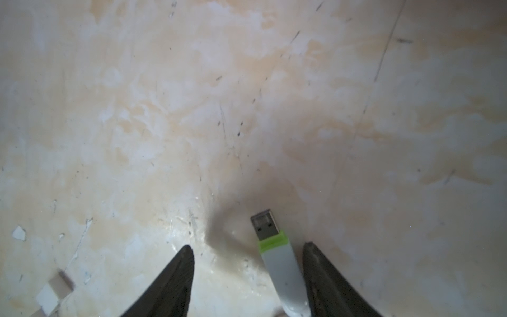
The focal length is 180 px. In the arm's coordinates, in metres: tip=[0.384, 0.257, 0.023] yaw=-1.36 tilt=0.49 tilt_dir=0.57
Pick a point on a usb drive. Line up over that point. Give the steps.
Usb drive: pixel (275, 248)
Where the gripper would land: (251, 247)
Offset right in the image ≈ 0.014 m
Offset up in the image ≈ 0.004 m
Image right, in the arm's axes = (cos(yaw), sin(yaw)) = (cos(-1.36), sin(-1.36)) = (0.209, -0.978)
Image up, in the arm's axes = (-sin(yaw), cos(yaw)) = (0.978, 0.209)
Move = offset right × image right + offset up × image up = 0.014 × (0.209, -0.978) + 0.004 × (0.978, 0.209) = (0.007, -0.013) m
Target = tip + move = (0.384, 0.257) + (0.007, -0.013) = (0.391, 0.244) m
Length of the move = √(0.007² + (-0.013)²) = 0.015 m
Lined up already (within 0.02 m)? 0.015 < 0.02, so yes
